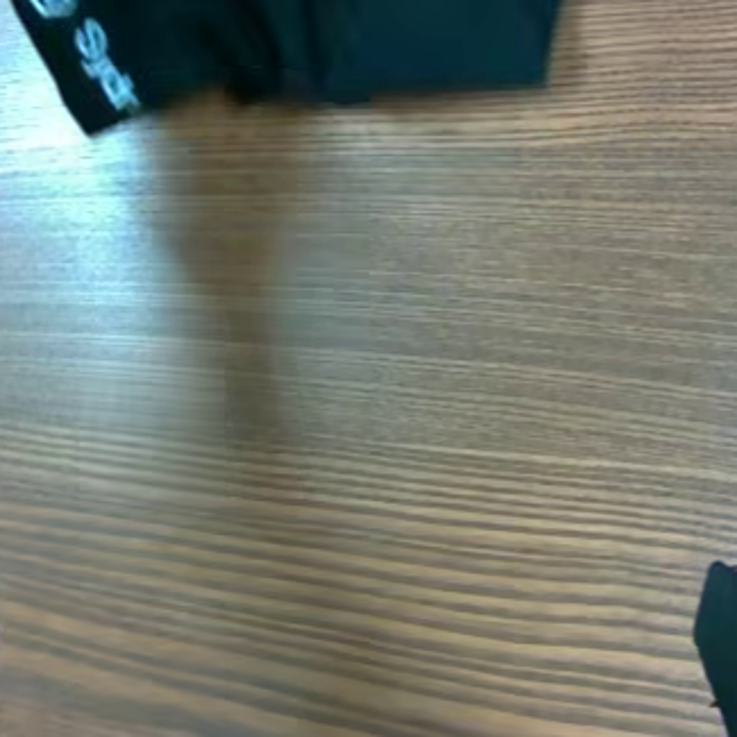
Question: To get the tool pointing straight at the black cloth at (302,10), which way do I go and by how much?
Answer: Needs 2.5 cm left and 6.5 cm up to point at the black cloth.

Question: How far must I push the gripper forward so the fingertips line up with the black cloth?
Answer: The black cloth: 24.3 cm.

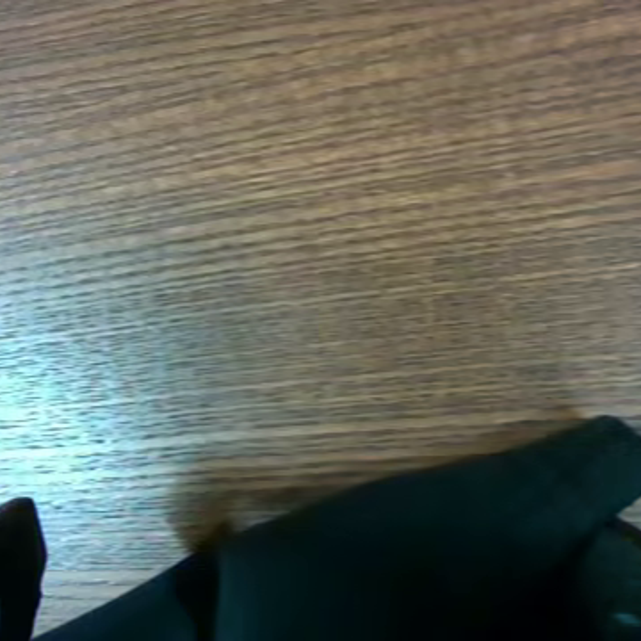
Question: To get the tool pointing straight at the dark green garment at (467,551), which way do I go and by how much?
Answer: Needs 2.6 cm right and 0.5 cm down to point at the dark green garment.

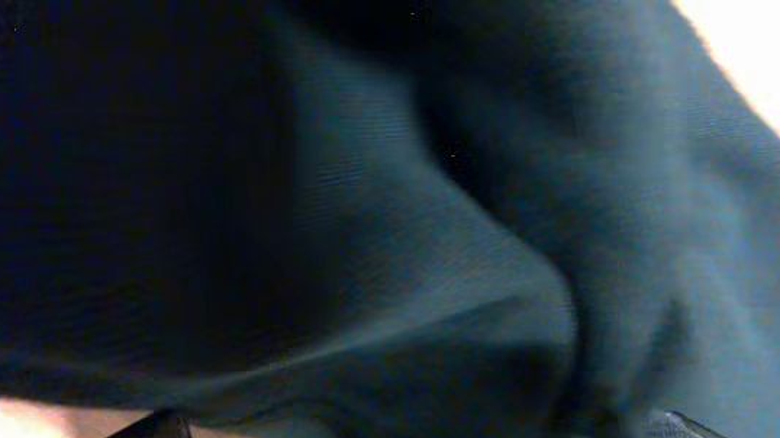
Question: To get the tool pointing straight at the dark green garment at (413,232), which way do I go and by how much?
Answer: Needs 0.4 cm left and 2.5 cm up to point at the dark green garment.

